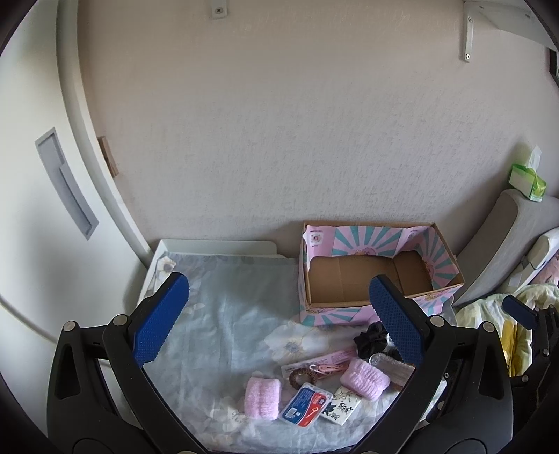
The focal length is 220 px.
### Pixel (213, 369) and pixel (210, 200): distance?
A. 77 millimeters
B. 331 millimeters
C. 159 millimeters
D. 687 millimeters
B. 331 millimeters

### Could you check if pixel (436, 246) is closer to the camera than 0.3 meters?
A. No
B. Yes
A. No

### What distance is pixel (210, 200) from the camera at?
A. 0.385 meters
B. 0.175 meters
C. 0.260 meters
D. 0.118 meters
A. 0.385 meters

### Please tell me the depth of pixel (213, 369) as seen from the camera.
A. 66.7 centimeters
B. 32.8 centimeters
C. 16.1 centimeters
B. 32.8 centimeters

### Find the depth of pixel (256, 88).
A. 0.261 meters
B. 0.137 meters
A. 0.261 meters

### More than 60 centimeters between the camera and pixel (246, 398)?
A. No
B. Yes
A. No

